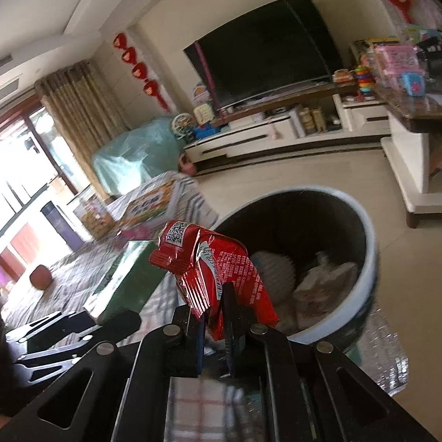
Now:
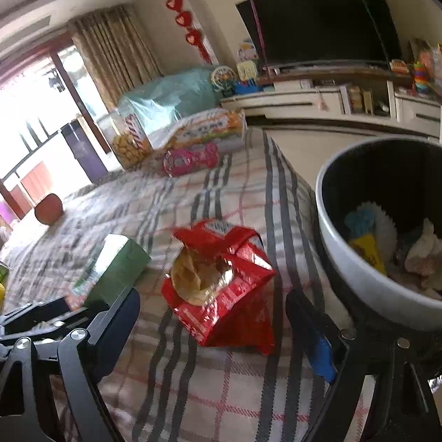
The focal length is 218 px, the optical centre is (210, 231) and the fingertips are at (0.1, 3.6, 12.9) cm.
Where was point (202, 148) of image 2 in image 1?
[139, 227]
